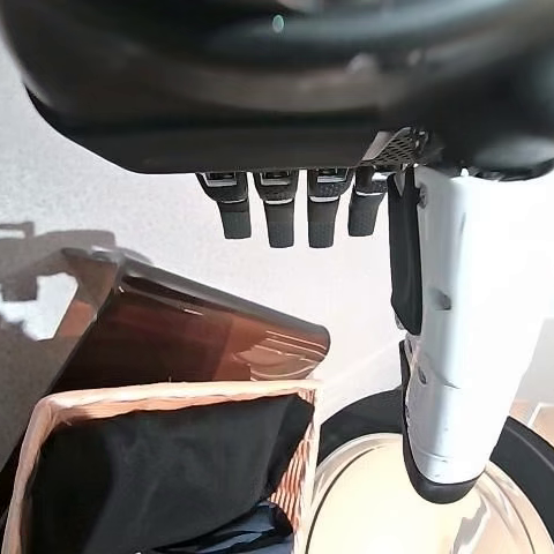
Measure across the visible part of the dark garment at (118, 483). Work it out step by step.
Physical size ≈ 20.9 cm
Endpoints: (27, 494), (286, 465)
Apparent size = sqrt((286 - 27)^2 + (494 - 465)^2) = 261 px
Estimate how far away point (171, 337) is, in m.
0.34
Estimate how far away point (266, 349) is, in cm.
41.3
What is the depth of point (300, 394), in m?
0.36
